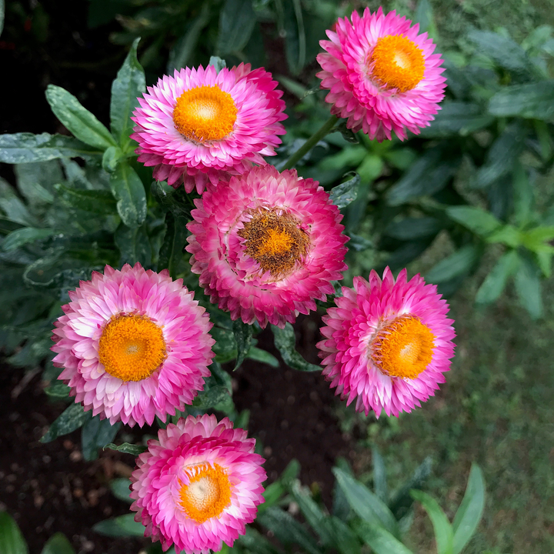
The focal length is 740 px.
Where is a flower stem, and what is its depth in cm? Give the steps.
Location: (311, 142)
Edges: (282, 168), (337, 117)
Span in pixels = √((337 - 282)² + (168 - 117)²) = 75 px
Physical span ≈ 2.6 cm
Depth = focal length · physical span / span in pixels = 740 · 2.6 / 75 = 25.7 cm
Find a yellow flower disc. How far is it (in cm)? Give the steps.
Location: (275, 241)
Edges: (247, 221), (299, 259)
Span in pixels = √((299 - 247)² + (259 - 221)²) = 64 px
Physical span ≈ 1.9 cm
Depth = focal length · physical span / span in pixels = 740 · 1.9 / 64 = 22.0 cm
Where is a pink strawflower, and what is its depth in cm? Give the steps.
Location: (133, 345)
Edges: (70, 291), (193, 397)
Span in pixels = √((193 - 70)² + (397 - 291)²) = 162 px
Physical span ≈ 4.9 cm
Depth = focal length · physical span / span in pixels = 740 · 4.9 / 162 = 22.4 cm
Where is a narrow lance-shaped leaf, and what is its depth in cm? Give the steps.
Location: (126, 97)
Edges: (121, 149), (135, 38)
Span in pixels = √((135 - 121)² + (149 - 38)²) = 112 px
Physical span ≈ 4.0 cm
Depth = focal length · physical span / span in pixels = 740 · 4.0 / 112 = 26.4 cm
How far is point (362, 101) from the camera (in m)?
0.23
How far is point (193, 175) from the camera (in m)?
0.22
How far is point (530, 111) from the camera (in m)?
0.33
